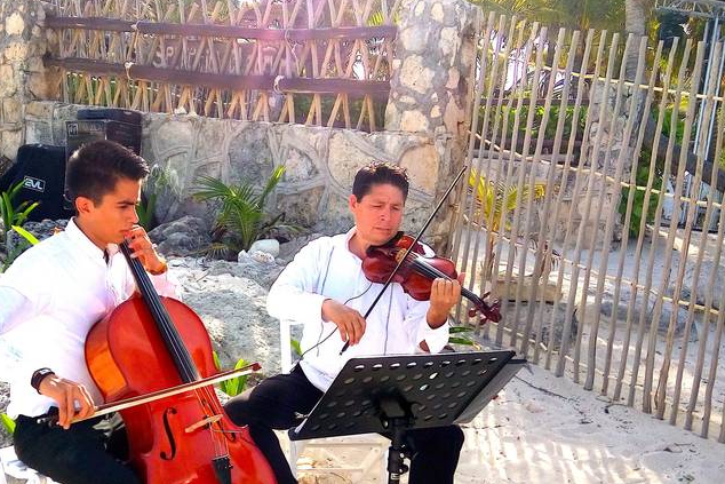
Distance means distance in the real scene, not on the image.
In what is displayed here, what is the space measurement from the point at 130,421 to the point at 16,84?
7746 millimetres

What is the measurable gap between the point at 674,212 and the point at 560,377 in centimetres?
119

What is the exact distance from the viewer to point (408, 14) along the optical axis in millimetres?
6445

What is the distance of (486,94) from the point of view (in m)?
6.28

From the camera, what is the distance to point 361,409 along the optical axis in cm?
237

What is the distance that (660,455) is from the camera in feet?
14.2

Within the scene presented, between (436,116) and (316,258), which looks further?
(436,116)

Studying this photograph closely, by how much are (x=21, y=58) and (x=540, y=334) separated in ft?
21.1

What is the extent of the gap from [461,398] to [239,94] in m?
5.81

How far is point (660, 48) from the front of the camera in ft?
16.1

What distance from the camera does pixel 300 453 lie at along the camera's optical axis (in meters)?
3.80

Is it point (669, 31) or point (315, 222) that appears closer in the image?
point (315, 222)

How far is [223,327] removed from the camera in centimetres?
458

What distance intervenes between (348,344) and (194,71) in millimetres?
5824

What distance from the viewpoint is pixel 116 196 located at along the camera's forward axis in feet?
8.86

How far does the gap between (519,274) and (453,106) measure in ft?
4.55

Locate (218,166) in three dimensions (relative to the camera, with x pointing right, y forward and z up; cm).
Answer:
(-129, 788, 68)

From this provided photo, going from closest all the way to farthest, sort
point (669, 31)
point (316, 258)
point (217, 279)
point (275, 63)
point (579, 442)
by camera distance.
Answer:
1. point (316, 258)
2. point (579, 442)
3. point (217, 279)
4. point (275, 63)
5. point (669, 31)

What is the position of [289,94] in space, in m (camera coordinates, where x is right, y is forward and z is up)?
(-0.62, 7.53, 1.25)

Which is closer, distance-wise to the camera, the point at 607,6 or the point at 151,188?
the point at 151,188

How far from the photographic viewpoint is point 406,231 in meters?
6.30

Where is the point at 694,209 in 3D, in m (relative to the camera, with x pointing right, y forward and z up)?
(1.73, 4.71, 0.16)

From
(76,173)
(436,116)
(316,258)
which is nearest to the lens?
(76,173)
